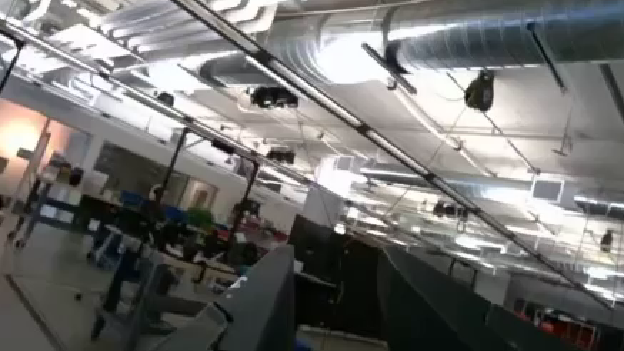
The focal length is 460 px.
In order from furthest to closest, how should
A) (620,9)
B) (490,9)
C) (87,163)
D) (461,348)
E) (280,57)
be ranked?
(87,163), (280,57), (490,9), (620,9), (461,348)

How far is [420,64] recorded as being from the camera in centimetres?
281.9

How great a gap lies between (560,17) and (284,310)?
7.635 feet

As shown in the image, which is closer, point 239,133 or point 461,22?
point 461,22

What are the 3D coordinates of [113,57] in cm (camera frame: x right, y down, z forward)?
(-222.2, -131.7, 513.0)

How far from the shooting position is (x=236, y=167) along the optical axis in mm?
5079

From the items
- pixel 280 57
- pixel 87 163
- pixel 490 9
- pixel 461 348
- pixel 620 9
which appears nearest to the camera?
pixel 461 348

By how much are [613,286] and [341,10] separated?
3764 mm

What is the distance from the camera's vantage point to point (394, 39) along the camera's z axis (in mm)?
2806

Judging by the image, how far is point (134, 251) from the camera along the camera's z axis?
357.2 cm

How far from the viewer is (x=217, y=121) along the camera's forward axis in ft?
17.52

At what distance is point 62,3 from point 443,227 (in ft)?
15.15

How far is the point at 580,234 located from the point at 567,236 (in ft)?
0.40

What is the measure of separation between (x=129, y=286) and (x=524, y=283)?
4.05m

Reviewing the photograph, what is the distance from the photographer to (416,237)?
521.8 cm

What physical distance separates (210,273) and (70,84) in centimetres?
295.8

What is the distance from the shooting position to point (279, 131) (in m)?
5.32

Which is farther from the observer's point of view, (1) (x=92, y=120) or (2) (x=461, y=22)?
(1) (x=92, y=120)

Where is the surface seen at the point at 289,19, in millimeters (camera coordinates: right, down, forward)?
(-180, -1210, 3610)

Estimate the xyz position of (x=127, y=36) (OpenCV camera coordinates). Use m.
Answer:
(-1.912, -1.442, 4.764)

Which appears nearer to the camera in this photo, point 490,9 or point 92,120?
point 490,9

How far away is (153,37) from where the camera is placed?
460.4 cm

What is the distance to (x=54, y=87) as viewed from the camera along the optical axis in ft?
16.29
